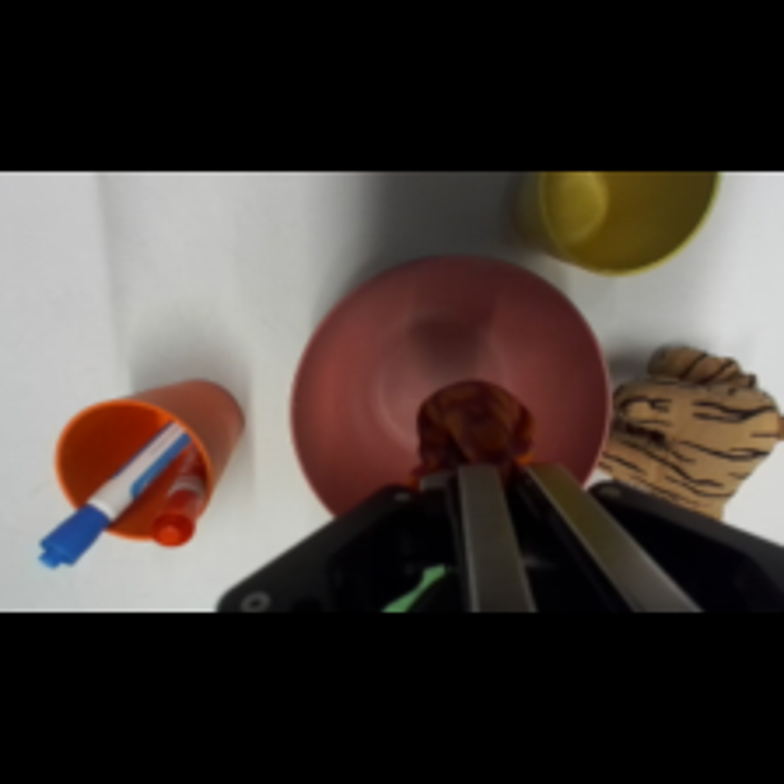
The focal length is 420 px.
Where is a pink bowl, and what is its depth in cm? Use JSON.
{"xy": [414, 330], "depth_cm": 27.4}
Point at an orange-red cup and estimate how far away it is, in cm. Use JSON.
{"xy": [103, 435], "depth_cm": 23.8}
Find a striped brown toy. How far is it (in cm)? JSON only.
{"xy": [691, 435], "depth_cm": 23.2}
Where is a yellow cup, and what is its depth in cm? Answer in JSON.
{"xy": [596, 222], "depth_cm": 25.9}
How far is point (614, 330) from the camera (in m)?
0.280
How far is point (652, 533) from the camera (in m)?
0.096
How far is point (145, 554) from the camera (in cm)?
32.0
